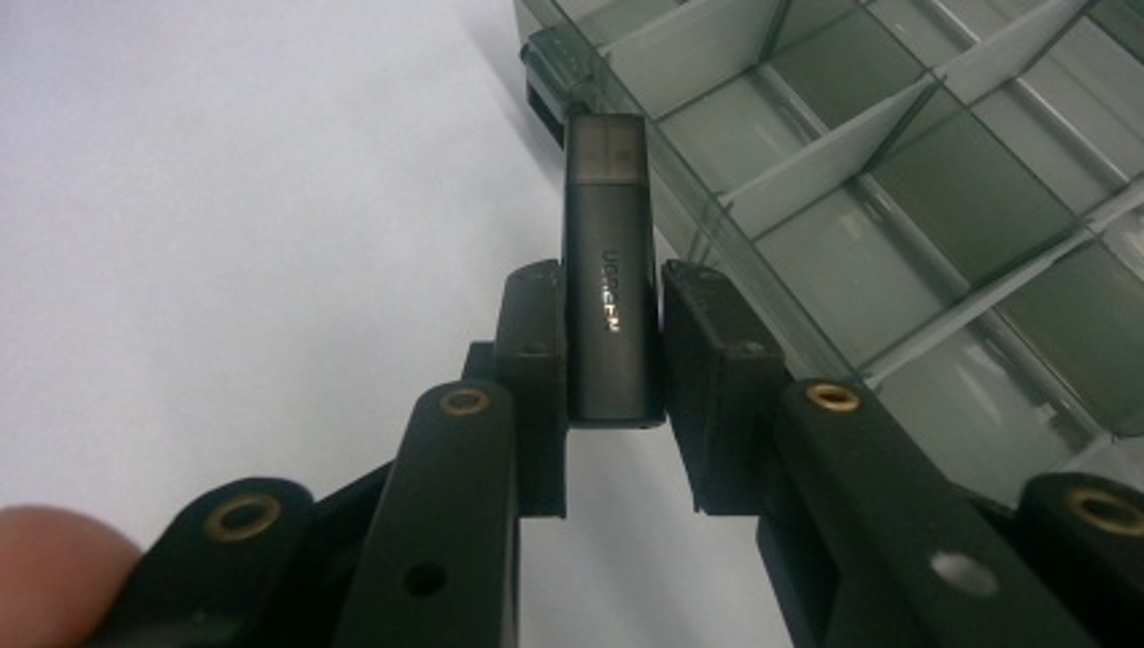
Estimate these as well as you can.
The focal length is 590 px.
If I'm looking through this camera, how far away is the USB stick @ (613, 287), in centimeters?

10.0 centimeters.

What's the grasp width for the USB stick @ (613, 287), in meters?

0.014 meters.

